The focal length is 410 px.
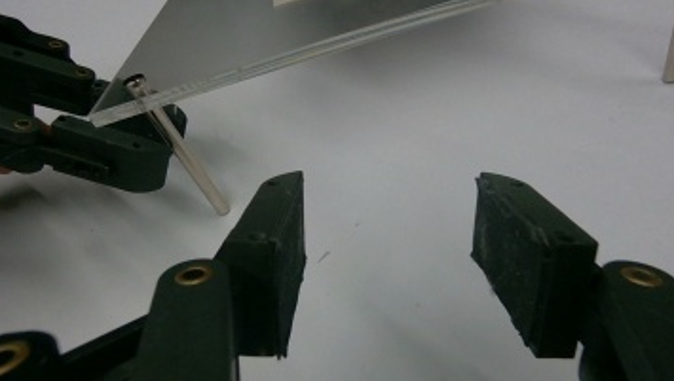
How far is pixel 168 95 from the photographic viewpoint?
5.61 inches

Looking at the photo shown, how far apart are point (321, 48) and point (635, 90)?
0.149 meters

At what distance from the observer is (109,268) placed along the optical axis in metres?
0.189

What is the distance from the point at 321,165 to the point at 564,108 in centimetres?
11.6

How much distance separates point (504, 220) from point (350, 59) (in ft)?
0.605

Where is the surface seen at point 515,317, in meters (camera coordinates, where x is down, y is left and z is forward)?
(0.025, -0.035, 0.081)

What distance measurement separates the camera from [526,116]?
187 millimetres

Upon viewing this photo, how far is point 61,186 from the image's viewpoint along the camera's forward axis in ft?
0.764

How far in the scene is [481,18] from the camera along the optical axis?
242 millimetres

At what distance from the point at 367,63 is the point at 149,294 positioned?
0.165 meters

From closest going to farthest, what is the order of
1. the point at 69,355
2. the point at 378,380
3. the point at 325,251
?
1. the point at 69,355
2. the point at 378,380
3. the point at 325,251

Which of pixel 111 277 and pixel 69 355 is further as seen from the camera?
pixel 111 277

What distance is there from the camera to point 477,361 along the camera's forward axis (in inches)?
5.16

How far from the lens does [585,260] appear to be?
6.7 centimetres

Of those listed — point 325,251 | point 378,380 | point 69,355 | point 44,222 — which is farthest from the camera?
point 44,222

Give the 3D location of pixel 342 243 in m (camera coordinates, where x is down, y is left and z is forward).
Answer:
(0.021, -0.003, 0.169)

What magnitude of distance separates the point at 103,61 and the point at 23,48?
13.8 centimetres

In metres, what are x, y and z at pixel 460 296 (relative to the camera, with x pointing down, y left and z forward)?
(0.037, -0.044, 0.145)

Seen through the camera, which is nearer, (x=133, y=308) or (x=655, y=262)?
(x=655, y=262)

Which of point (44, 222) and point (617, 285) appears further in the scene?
point (44, 222)

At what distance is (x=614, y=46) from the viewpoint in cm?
20.1

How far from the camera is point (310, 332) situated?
15.0 cm

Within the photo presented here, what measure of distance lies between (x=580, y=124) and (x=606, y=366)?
0.469 feet
